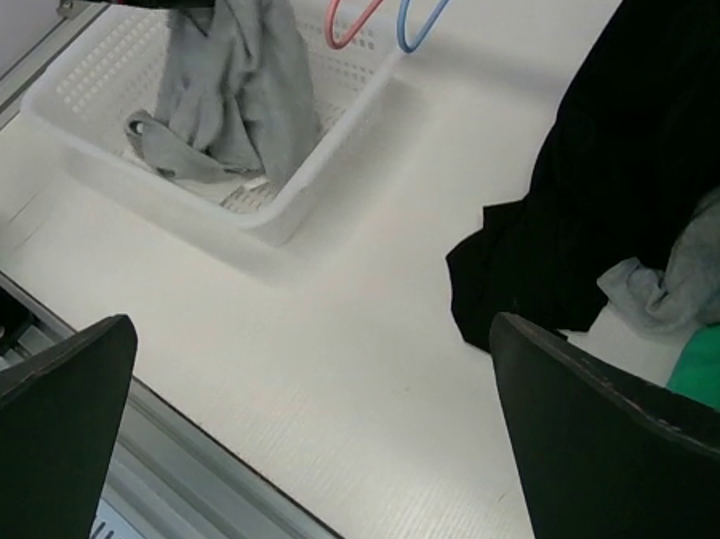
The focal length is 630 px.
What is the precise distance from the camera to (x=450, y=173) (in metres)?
0.621

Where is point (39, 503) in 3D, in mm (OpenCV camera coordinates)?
(-52, 38, 97)

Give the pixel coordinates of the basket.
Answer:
(330, 168)

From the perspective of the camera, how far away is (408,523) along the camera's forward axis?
1.543 ft

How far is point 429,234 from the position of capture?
1.937 ft

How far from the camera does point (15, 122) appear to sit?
76.8 centimetres

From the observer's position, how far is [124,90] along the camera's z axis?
71.0 cm

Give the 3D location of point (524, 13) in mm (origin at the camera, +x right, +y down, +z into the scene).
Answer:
(185, -291, 714)

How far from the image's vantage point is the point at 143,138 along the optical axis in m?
0.613

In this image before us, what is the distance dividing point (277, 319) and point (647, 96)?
0.357m

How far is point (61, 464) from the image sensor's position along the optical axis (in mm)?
106

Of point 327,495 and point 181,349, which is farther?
point 181,349

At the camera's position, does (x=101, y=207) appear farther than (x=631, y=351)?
Yes

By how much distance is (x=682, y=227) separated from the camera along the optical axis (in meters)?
0.483

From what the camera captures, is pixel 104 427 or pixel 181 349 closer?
pixel 104 427

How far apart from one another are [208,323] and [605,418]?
1.689 ft

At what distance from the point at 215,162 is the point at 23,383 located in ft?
1.806

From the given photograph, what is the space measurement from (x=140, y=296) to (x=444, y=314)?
29.6 centimetres
